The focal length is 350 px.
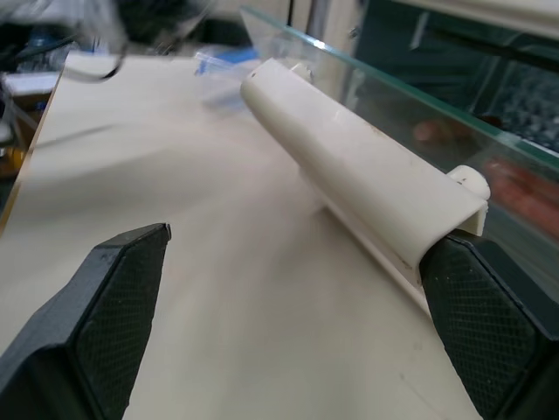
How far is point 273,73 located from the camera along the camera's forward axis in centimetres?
13.8

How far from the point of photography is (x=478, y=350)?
69mm

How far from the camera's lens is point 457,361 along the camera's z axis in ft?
0.251

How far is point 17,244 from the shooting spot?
24.6 cm

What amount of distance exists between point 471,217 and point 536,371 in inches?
1.41

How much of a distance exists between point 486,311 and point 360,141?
0.178 feet

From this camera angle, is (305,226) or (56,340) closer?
(56,340)

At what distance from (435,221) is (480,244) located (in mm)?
11

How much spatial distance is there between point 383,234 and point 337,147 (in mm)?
30

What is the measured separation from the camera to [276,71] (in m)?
0.139

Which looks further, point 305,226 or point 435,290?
point 305,226

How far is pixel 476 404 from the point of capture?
68 millimetres

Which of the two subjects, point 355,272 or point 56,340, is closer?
point 56,340

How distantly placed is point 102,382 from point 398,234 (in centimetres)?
7.2

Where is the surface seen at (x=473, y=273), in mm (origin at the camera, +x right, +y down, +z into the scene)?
(41, 13, 70)

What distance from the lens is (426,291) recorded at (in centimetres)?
8.7

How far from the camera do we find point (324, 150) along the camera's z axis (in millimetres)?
105

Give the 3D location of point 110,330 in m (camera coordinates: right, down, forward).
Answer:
(-0.031, 0.023, 0.065)

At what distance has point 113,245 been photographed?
7.7 cm

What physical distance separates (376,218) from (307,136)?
0.119 ft

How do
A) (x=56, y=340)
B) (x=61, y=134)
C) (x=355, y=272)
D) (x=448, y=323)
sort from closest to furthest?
(x=56, y=340) < (x=448, y=323) < (x=355, y=272) < (x=61, y=134)

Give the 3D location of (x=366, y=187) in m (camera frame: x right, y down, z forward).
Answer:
(0.025, -0.006, 0.094)

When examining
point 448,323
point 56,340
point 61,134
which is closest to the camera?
point 56,340
